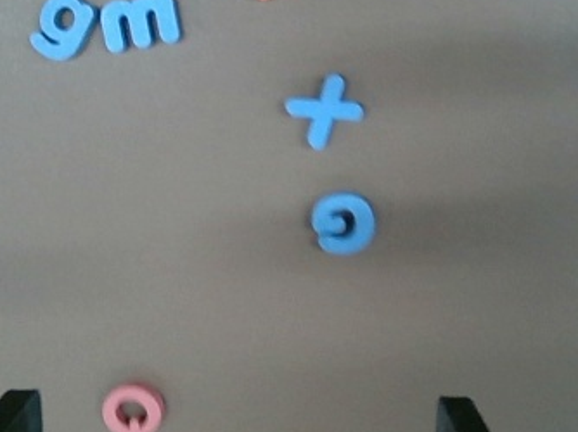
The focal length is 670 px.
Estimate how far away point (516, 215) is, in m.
0.35
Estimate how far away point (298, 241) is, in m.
0.36
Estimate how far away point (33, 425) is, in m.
0.15
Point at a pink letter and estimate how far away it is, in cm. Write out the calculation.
Position in the image: (134, 410)
Endpoints: (112, 389), (154, 431)
Apparent size = √((154 - 112)² + (431 - 389)²) = 59 px
Actual size ≈ 3.4 cm
Depth = focal length × actual size / apparent size = 670 × 3.4 / 59 = 38.6 cm
